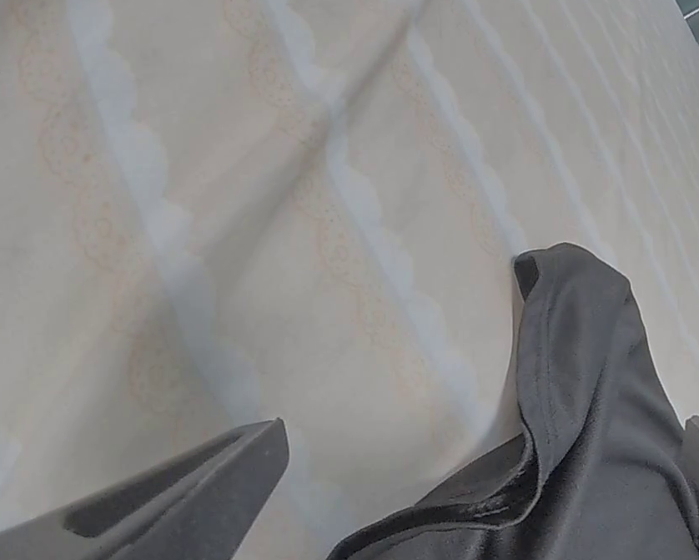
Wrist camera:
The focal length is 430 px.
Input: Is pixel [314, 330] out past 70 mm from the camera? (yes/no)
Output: yes
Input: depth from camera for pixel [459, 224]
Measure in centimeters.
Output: about 19 cm
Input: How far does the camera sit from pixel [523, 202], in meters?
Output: about 0.22 m
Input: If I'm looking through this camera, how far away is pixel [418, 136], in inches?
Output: about 8 in
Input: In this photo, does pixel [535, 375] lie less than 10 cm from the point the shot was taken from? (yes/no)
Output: no
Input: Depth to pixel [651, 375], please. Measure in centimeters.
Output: about 23 cm
